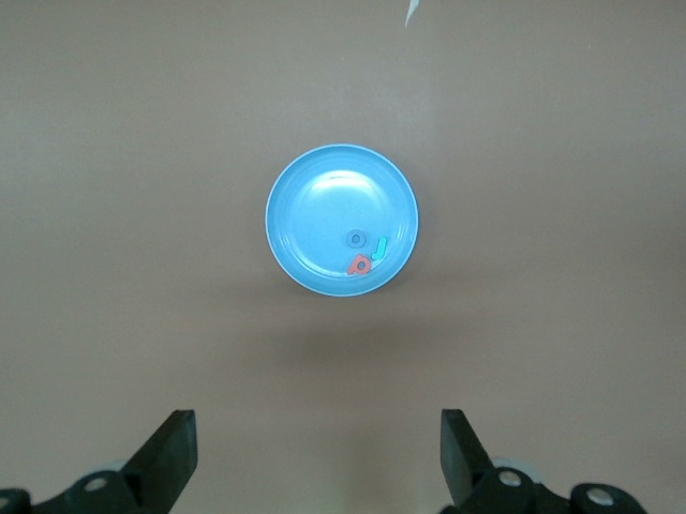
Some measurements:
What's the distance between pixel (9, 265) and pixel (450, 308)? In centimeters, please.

62.5 centimeters

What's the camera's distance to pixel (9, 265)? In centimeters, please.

58.2 centimeters

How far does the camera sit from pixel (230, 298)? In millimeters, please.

583 millimeters

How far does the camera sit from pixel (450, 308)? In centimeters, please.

57.8 centimeters

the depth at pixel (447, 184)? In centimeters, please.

54.9 centimeters

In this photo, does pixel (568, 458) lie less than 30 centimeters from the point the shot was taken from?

No

